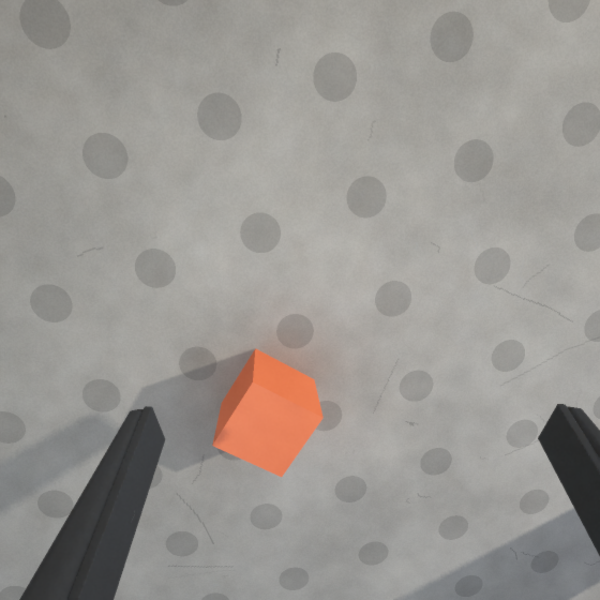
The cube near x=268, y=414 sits 0.166 m from the camera.
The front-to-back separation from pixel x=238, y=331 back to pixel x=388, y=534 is 0.043 m.
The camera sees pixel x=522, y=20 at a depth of 0.163 m.
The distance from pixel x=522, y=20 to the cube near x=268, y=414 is 0.195 m.
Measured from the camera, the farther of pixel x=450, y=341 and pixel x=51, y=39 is pixel x=450, y=341.
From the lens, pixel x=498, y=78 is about 0.168 m away.
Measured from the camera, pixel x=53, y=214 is 0.170 m away.
